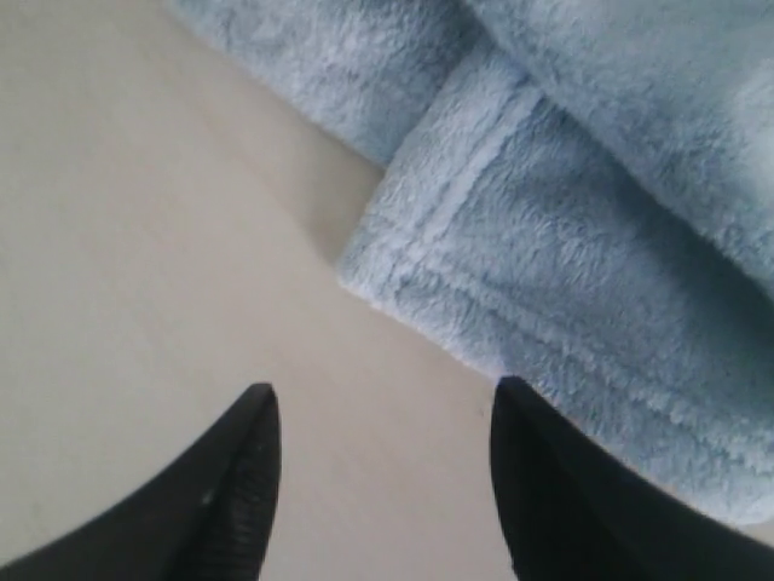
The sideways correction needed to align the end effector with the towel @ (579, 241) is 2.0in to the right.
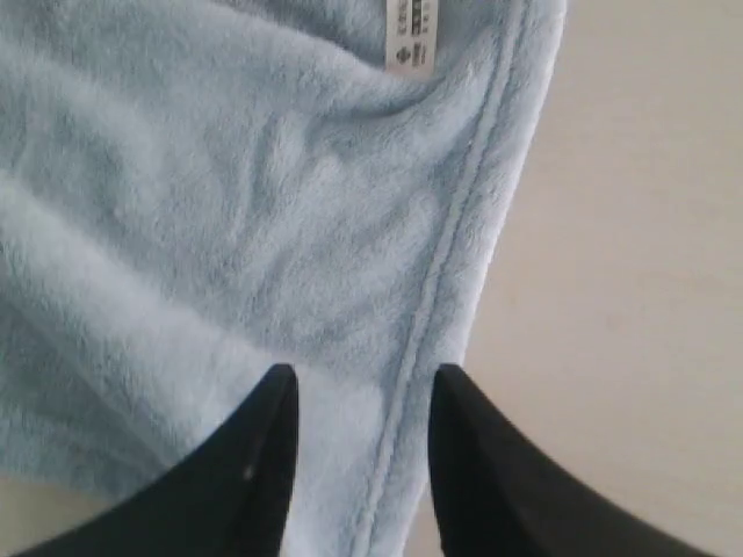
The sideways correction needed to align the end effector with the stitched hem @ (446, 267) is 1.3in to the right.
